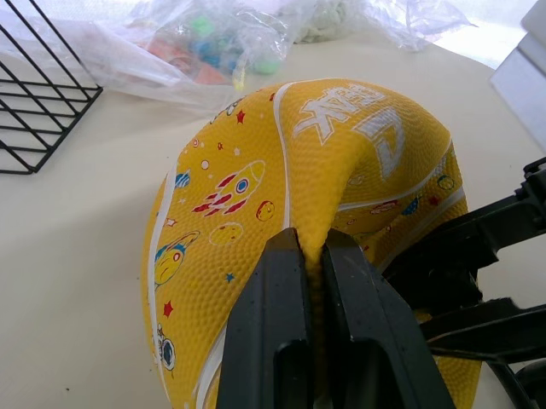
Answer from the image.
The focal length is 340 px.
Operator: How much extra depth does the surface at [142, 141] have over the surface at [273, 313]? [centimetres] Return JSON.
Robot: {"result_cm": 26.0}
Operator: Answer this for the image: the surface at [57, 153] closer to the camera than the surface at [541, 378]? Return JSON.
Robot: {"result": false}
Operator: What distance separates the surface at [131, 20] from the camera? [centimetres] Return JSON.
Robot: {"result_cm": 47.2}
Operator: closer to camera: the surface at [164, 225] or the surface at [128, 33]? Return JSON.
Robot: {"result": "surface at [164, 225]"}
Operator: How far off is the surface at [57, 153] from the surface at [128, 33]? [centimetres] Return JSON.
Robot: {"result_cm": 22.8}
